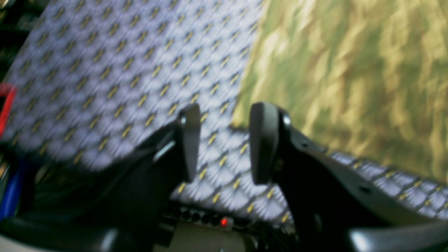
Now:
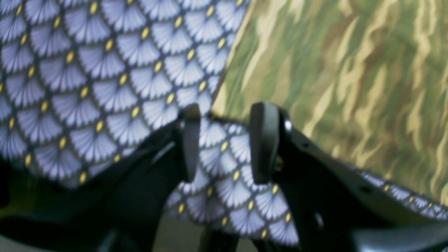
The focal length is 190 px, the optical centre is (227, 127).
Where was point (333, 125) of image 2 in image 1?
[325, 126]
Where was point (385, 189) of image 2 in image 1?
[386, 177]
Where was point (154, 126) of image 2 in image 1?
hidden
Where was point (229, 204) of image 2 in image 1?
[252, 190]
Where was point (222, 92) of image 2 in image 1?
[238, 108]
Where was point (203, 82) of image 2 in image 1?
[226, 105]
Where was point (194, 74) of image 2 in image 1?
[217, 99]
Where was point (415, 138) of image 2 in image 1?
[402, 130]
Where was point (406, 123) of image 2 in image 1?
[389, 120]
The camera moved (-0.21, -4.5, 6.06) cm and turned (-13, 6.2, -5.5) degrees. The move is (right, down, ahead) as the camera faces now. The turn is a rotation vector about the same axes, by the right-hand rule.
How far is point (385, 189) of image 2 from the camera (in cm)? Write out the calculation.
Match in image 1: (386, 177)
Lens distortion: small
Corrected for the turn = (386, 177) rotated by (13, -6.2, 5.5) degrees = (346, 143)
Disparity in y = 143 - 189 = -46 px
Pixels from centre = 143 - 127 = 16 px
Depth = (focal length * move down - pixels from centre * move ahead) / disparity = (190 * (-4.5) - 16 * 6.06) / (-46) = (-855 - 96.96) / (-46) = -951.96 / (-46) = 20.7 cm
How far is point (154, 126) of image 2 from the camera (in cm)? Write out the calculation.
Match in image 1: hidden, so can't triangulate
Depth by eye ≈ 15.6 cm
